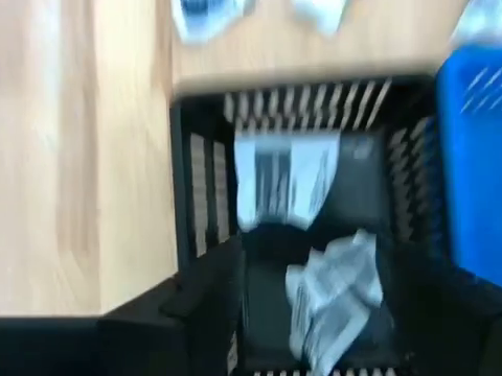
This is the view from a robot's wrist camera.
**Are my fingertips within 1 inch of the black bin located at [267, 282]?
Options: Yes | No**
No

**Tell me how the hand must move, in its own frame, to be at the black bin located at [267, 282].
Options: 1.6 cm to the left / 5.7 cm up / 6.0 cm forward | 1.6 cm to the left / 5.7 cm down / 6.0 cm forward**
1.6 cm to the left / 5.7 cm down / 6.0 cm forward

